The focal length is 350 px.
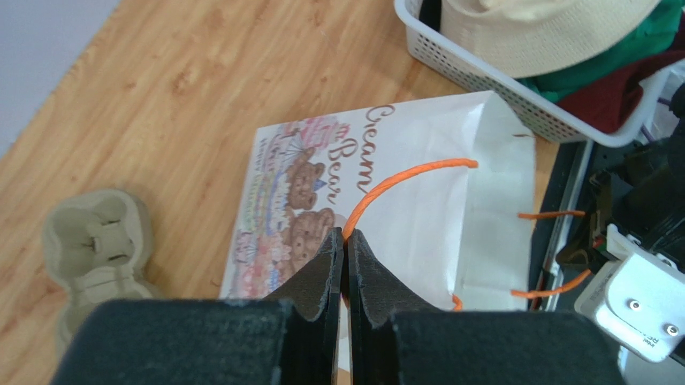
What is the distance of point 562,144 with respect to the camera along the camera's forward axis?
0.53 m

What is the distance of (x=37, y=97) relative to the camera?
1.540 feet

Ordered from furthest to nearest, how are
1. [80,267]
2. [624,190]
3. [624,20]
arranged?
[80,267] → [624,20] → [624,190]

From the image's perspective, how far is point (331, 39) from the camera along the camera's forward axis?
21.27 inches

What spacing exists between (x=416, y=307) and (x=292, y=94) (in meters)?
0.48

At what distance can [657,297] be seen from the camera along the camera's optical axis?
0.603ft

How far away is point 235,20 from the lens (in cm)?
53.4

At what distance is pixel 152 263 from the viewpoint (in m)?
0.45

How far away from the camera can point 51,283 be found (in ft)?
1.41

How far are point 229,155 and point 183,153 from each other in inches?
2.49

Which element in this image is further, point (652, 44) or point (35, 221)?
point (35, 221)

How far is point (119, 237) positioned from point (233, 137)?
0.19 meters

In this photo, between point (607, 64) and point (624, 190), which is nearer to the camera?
point (624, 190)

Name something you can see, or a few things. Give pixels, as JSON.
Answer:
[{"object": "bag", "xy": [418, 208]}]

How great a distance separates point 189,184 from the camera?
0.47 m

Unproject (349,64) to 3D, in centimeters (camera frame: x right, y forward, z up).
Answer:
(0.4, 53.3, 20.1)

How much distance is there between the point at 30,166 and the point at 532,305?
2.313ft

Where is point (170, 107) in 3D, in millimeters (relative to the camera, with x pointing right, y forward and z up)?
(-253, 494, 126)
